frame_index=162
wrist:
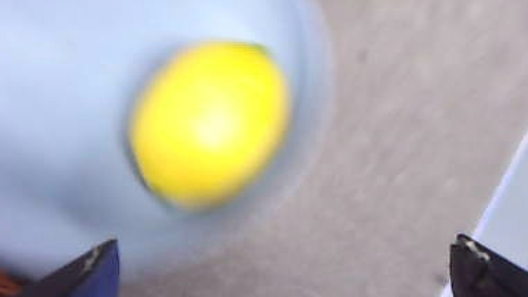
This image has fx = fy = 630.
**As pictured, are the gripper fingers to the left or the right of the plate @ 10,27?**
Right

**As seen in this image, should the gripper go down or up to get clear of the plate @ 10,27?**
Down

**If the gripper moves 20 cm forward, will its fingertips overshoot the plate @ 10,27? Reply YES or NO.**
YES

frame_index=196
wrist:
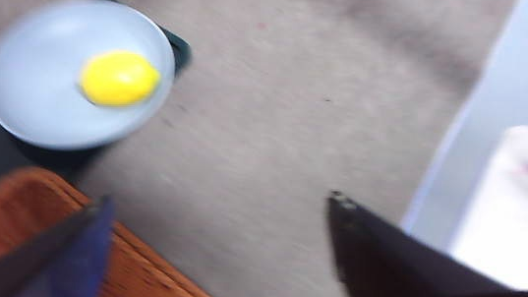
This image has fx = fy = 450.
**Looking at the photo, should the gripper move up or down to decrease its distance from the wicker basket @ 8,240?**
Down

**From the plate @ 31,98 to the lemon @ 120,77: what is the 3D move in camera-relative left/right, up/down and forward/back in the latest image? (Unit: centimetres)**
Right by 10.9 cm, then up by 1.9 cm, then back by 4.7 cm

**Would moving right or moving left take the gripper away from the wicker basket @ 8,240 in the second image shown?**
Right

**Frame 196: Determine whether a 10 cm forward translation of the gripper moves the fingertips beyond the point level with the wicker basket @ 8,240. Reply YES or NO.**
NO

